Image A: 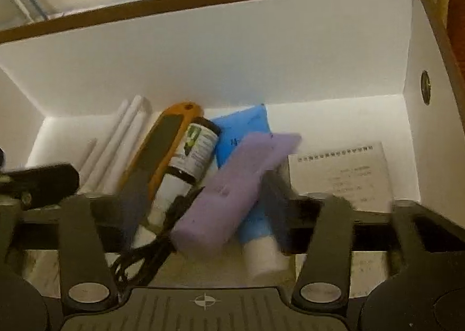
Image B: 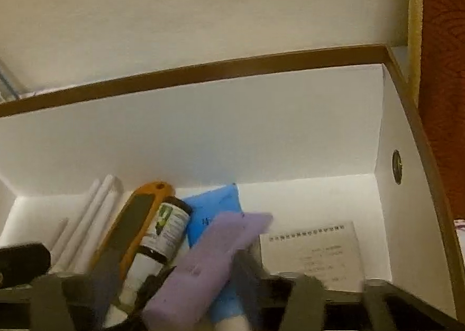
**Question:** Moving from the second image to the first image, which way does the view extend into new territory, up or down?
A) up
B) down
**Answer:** B) down

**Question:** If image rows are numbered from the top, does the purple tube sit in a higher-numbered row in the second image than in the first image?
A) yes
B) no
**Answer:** A) yes

